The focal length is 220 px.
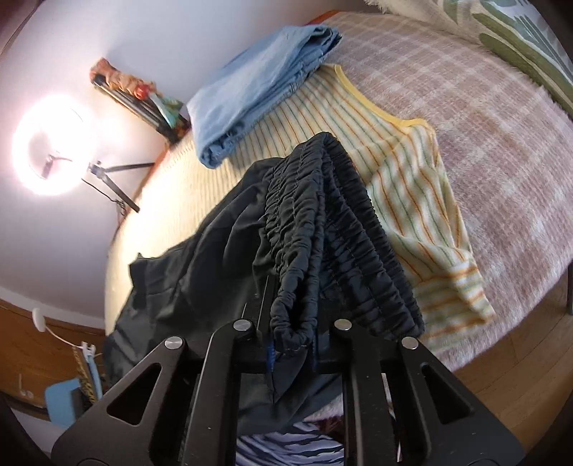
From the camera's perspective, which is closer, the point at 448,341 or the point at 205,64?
the point at 448,341

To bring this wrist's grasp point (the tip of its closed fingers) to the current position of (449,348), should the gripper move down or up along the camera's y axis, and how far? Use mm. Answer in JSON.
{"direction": "down", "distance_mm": 41}

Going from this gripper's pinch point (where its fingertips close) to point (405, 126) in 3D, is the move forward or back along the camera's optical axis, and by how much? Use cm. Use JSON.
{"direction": "forward", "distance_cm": 3.0}

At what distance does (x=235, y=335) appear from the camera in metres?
0.072

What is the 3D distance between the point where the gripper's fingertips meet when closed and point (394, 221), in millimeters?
88

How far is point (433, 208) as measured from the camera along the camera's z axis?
131 millimetres

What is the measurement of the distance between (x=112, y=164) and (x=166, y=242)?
43.4cm

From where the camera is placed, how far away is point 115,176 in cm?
53.9

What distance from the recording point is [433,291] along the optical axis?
11.4 cm

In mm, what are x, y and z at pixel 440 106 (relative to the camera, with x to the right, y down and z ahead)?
(149, -119, 148)

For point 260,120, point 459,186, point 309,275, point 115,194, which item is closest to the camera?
point 309,275

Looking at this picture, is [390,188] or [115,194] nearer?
[390,188]

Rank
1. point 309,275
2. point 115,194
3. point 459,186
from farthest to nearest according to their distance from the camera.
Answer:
point 115,194 > point 459,186 > point 309,275

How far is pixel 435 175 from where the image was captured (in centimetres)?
13.5

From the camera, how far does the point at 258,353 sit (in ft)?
0.221

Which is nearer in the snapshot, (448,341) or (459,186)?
(448,341)

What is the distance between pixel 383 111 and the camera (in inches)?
7.08

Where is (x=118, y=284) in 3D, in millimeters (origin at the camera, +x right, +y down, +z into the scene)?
(-463, 148, 473)

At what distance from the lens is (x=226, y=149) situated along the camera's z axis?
27.5 centimetres

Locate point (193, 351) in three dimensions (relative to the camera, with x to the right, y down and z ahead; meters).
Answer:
(-0.033, 0.044, 0.066)

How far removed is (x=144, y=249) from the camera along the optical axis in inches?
15.55

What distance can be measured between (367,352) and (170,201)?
410mm

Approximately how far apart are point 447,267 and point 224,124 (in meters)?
0.274

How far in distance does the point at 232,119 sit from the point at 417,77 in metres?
0.227

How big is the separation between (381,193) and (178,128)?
510mm

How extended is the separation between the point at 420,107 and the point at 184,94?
0.540m

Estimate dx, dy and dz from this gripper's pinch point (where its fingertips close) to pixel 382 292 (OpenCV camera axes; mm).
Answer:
(50, -4, -25)
